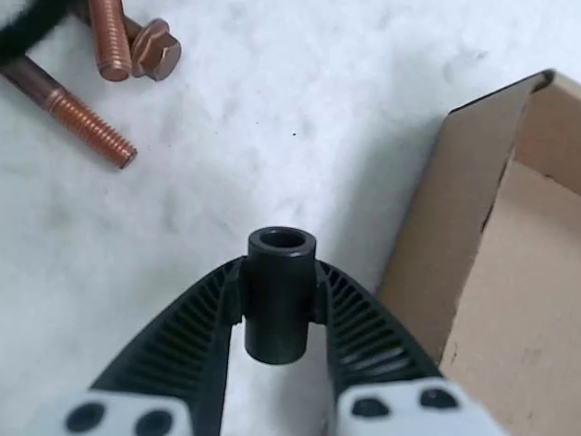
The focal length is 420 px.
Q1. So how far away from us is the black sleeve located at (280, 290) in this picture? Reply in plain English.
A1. Depth: 0.119 m.

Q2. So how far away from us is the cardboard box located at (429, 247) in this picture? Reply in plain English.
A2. Depth: 0.157 m.

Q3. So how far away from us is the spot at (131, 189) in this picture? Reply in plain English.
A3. Depth: 0.152 m.

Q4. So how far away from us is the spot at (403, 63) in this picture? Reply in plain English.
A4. Depth: 0.179 m.

